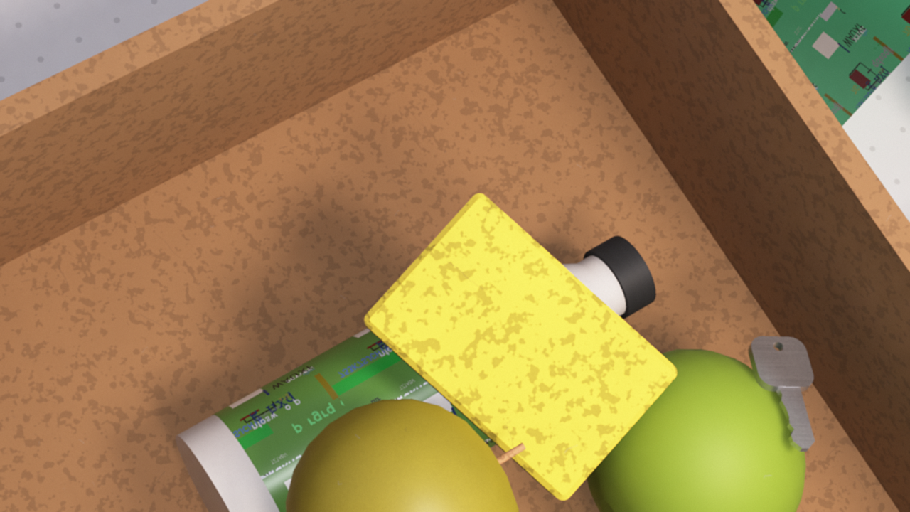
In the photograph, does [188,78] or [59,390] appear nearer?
[188,78]

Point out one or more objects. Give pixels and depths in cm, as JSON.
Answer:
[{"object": "sponge", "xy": [520, 346], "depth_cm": 59.0}]

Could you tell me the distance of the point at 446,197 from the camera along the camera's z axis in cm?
70.6

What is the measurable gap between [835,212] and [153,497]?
0.274m

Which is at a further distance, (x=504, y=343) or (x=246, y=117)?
(x=246, y=117)

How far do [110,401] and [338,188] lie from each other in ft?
0.412

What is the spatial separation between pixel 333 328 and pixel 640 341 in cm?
14.3

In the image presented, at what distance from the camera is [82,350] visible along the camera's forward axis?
663mm

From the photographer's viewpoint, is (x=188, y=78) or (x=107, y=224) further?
(x=107, y=224)

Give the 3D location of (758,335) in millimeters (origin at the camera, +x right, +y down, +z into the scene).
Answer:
(125, 33, 707)

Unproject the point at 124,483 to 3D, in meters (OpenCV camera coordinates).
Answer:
(-0.125, 0.086, 0.649)

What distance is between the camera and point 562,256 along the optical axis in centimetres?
70.5

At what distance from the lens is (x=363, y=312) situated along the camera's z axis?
68.5 cm

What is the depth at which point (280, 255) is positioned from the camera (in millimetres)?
687

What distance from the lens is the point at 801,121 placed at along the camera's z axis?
611 millimetres

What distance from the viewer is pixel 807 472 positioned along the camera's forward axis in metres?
0.691

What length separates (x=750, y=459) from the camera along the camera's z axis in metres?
0.603

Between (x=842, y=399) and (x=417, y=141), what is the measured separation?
201mm
